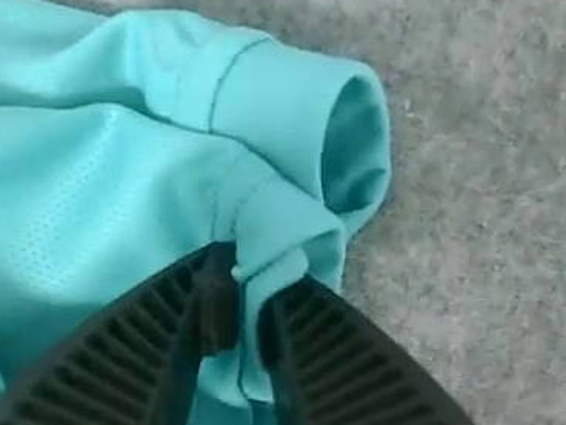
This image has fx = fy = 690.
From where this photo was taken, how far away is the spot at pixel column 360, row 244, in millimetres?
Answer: 148 mm
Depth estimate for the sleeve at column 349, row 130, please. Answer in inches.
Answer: 5.1 in
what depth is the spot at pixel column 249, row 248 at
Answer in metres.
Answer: 0.120 m
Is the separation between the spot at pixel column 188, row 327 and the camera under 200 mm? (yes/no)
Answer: yes
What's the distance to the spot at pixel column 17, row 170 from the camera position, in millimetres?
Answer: 122 mm
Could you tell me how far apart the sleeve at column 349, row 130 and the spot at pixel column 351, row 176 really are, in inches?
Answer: 0.4 in
